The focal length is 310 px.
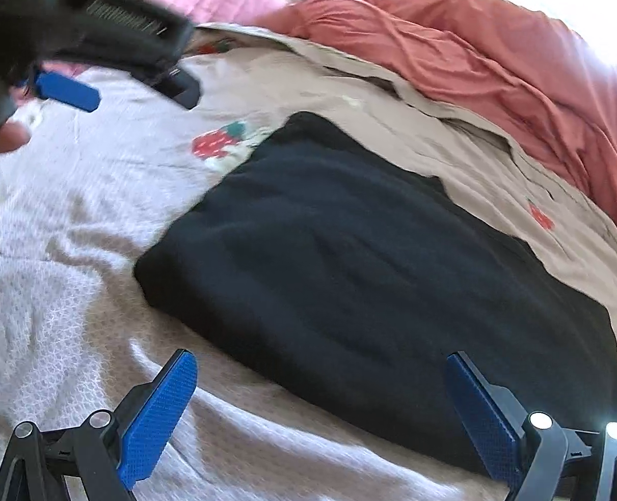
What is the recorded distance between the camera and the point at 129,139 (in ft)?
0.814

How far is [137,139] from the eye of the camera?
0.825 ft

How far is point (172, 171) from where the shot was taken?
0.231 metres

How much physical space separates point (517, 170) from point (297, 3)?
63.9cm

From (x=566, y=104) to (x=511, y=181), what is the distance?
26.9 centimetres

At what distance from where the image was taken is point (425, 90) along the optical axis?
0.467 metres

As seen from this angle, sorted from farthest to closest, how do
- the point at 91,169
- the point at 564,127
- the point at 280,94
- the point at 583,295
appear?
1. the point at 564,127
2. the point at 280,94
3. the point at 583,295
4. the point at 91,169

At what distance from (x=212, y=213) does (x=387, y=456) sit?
0.165m

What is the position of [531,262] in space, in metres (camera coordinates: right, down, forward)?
(0.218, 0.009, 0.250)

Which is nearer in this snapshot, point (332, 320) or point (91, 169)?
point (332, 320)

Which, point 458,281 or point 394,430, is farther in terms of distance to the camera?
point 458,281

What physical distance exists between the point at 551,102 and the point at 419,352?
1.903ft

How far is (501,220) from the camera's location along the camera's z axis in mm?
307

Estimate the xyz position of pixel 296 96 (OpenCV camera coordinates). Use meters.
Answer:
(-0.017, -0.203, 0.376)

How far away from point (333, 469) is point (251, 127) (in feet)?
0.975

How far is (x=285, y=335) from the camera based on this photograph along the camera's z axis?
14.2cm

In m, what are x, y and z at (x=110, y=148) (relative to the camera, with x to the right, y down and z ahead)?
(-0.181, -0.095, 0.234)

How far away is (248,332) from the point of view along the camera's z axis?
0.136 meters

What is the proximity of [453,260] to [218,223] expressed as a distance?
0.159m

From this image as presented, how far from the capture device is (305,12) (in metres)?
0.584

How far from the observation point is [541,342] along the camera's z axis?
0.173 meters

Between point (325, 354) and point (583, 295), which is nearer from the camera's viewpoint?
point (325, 354)

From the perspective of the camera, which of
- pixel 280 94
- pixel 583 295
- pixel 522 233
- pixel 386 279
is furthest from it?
pixel 280 94
